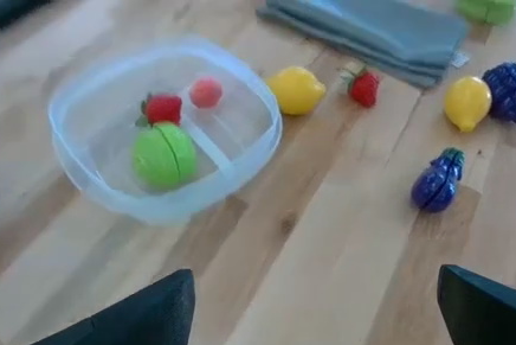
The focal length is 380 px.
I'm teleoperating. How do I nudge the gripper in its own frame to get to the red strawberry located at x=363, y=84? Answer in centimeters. 7 centimeters to the right, 5 centimeters up, 31 centimeters forward
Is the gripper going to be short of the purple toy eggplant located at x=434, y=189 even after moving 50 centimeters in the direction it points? No
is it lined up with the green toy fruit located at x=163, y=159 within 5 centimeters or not No
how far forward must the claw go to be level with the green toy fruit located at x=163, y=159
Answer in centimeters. 20 centimeters
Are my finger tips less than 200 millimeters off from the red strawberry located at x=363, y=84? No
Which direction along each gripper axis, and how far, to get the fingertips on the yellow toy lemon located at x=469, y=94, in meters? 0.17 meters to the right, 0.04 meters up, 0.29 meters forward
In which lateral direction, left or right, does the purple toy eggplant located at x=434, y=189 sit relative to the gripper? Right
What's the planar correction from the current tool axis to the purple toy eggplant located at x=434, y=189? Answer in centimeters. 12 centimeters to the right, 3 centimeters down
